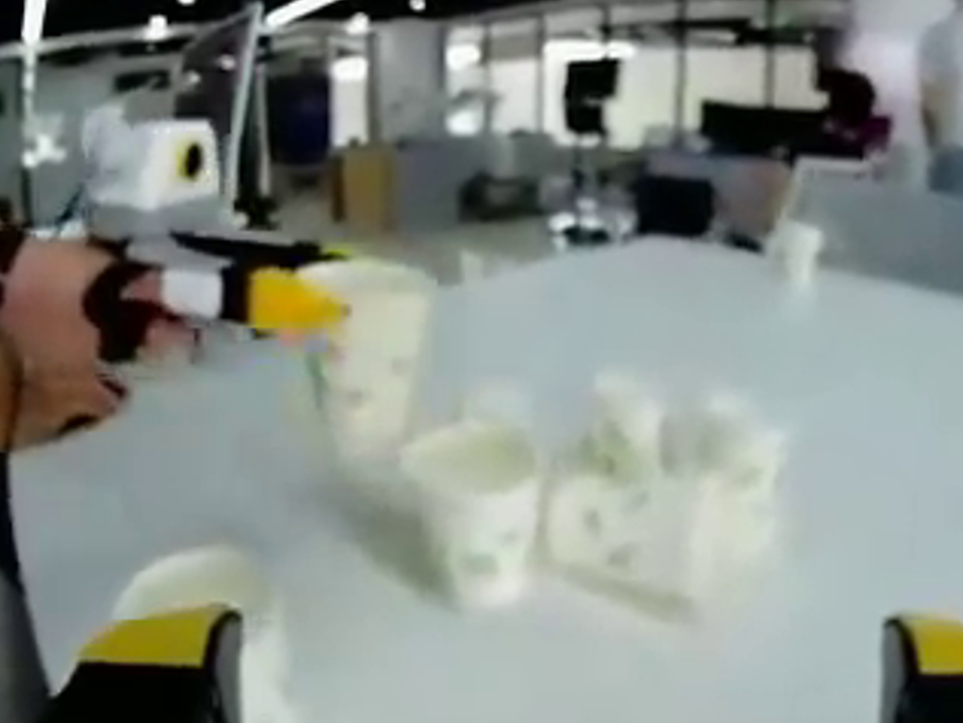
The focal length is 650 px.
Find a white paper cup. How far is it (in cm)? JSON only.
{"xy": [363, 359], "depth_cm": 30.5}
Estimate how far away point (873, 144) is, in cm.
268.8
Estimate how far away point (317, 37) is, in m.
5.324
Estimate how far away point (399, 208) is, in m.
5.299
